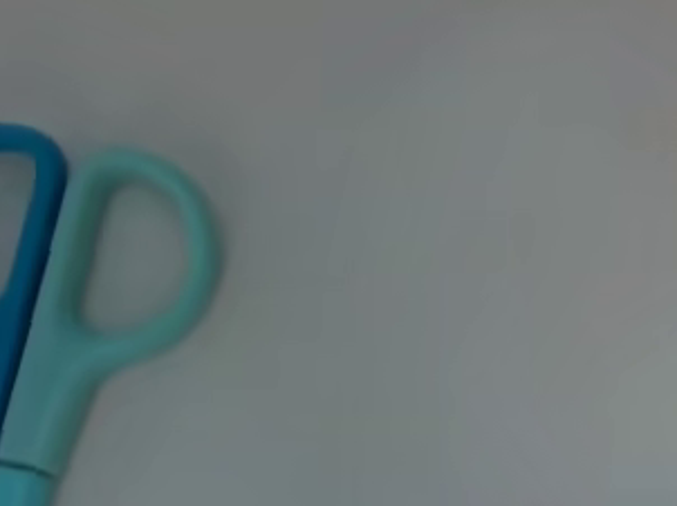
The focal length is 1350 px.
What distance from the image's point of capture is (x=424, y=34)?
23.0 cm

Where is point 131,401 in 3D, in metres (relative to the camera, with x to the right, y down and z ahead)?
(-0.033, 0.024, 0.221)

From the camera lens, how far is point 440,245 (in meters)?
0.219

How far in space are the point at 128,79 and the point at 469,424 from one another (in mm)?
83

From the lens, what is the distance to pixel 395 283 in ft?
0.716

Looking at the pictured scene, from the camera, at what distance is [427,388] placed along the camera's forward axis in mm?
212

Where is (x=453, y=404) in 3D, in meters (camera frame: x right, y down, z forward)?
(0.018, 0.024, 0.211)

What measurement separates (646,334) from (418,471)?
4.2cm

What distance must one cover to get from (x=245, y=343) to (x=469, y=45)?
6.2 cm

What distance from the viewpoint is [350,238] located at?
0.222 m

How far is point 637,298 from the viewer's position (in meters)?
0.210

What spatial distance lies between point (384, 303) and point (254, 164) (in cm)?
3.3

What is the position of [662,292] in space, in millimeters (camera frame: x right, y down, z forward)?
(51, 6, 209)

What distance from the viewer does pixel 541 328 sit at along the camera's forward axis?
211 mm

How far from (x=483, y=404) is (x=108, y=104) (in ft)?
0.269

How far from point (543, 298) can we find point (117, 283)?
7.0 centimetres

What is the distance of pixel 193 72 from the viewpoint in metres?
0.236

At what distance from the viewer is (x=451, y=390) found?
211 mm
